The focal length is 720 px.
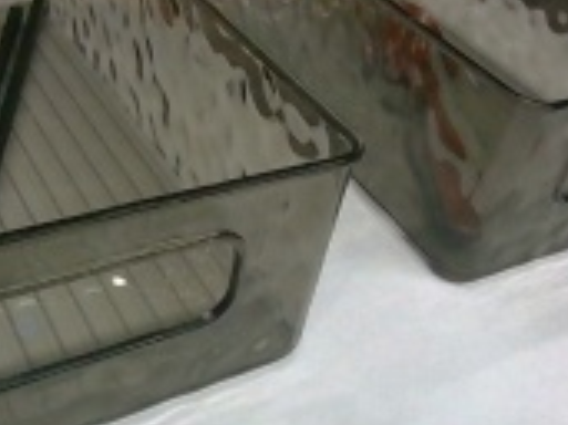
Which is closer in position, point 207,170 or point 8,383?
point 8,383

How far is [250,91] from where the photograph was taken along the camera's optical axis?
0.739ft

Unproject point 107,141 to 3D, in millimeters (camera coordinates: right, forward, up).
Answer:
(-72, 293, 29)

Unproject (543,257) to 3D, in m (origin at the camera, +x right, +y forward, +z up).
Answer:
(0.102, 0.287, -0.018)

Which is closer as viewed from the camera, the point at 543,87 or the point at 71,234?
the point at 71,234

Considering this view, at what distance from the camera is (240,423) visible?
0.205m

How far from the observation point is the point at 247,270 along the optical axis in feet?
0.608

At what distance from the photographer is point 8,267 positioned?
0.141 metres

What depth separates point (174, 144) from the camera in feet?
0.919

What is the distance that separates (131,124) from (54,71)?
5.3cm

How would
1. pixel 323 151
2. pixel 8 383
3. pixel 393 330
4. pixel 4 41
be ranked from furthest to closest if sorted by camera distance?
pixel 4 41, pixel 393 330, pixel 323 151, pixel 8 383

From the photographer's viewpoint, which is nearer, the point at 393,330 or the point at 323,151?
the point at 323,151

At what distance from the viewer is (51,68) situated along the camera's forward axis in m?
0.330

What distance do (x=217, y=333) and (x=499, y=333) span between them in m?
0.109

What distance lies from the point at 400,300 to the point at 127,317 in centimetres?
9.6

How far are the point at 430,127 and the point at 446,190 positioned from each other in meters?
0.023

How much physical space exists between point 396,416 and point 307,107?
9.6cm

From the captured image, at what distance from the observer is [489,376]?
0.235m

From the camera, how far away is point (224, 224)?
0.551 ft

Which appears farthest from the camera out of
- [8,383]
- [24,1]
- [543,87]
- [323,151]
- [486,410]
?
[543,87]

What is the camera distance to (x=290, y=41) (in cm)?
32.4

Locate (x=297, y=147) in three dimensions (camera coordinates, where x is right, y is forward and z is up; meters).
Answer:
(0.004, 0.210, 0.018)

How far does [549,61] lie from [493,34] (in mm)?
41
